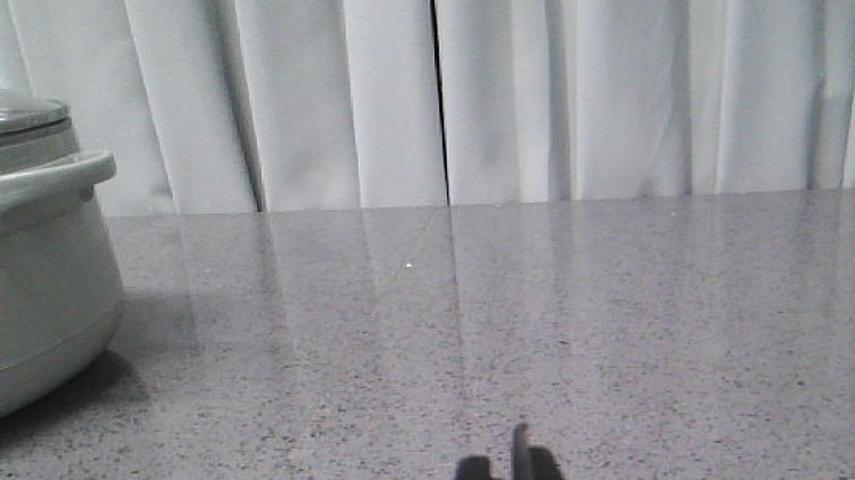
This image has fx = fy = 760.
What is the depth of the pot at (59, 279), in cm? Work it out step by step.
True size ≈ 14.2 cm
Edge pixels: (61, 105), (61, 382)
Size in pixels = 382 - 105 = 277 px
Depth = focal length × true size / size in pixels = 760 × 14.2 / 277 = 39.0 cm
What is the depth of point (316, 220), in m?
0.744
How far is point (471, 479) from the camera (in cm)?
10.3
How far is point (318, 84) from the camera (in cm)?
75.2
